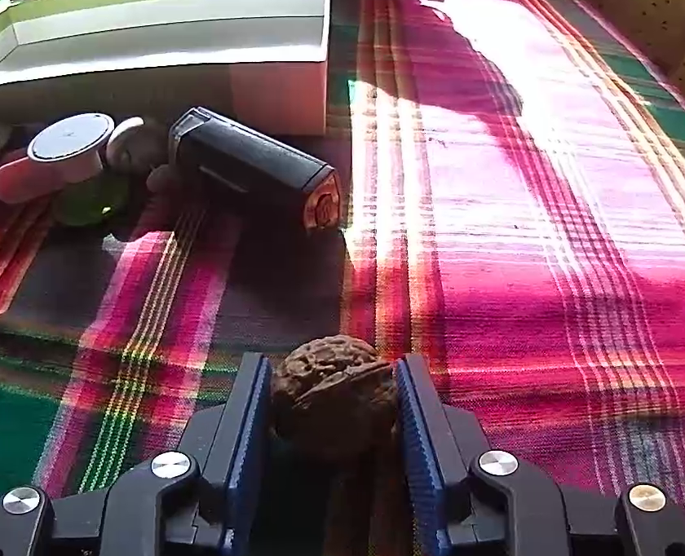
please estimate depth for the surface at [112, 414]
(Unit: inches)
5in

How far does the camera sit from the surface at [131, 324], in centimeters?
14cm

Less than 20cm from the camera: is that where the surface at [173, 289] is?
yes

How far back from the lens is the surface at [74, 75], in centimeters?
18cm

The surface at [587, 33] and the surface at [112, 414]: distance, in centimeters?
39cm

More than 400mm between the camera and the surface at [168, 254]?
no

